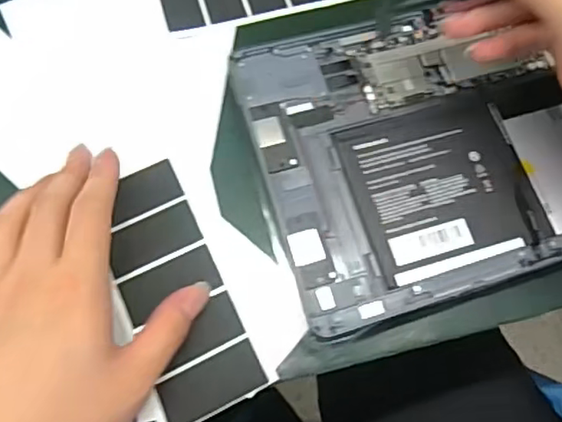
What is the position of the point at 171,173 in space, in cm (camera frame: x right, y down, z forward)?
(-6.0, -2.2, 33.1)

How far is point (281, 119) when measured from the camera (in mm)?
327

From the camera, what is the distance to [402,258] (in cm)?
30.8

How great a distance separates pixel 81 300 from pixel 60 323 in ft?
0.041

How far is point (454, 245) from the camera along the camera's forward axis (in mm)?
310

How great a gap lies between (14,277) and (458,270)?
21.1cm

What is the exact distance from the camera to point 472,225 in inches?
12.38

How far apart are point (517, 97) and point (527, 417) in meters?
0.259

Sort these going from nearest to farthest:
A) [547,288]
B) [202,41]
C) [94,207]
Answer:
[94,207]
[547,288]
[202,41]

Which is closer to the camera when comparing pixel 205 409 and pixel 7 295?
pixel 7 295

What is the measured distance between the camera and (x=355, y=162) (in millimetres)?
323

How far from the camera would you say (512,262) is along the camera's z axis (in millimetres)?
311

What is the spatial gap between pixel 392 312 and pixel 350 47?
15.5cm

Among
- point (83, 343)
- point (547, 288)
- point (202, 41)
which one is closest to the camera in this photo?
point (83, 343)

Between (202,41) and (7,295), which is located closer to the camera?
(7,295)

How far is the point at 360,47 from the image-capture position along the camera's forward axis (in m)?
0.346

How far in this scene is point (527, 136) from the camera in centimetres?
33.1

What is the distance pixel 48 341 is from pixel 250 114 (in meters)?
0.150

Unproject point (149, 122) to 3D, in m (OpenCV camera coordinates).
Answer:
(-0.075, -0.052, 0.341)

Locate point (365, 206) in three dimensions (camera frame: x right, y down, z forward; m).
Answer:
(0.046, -0.004, 0.317)

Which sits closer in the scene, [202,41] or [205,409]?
[205,409]

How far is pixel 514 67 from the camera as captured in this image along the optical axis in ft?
1.136

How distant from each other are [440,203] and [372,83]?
0.081 m
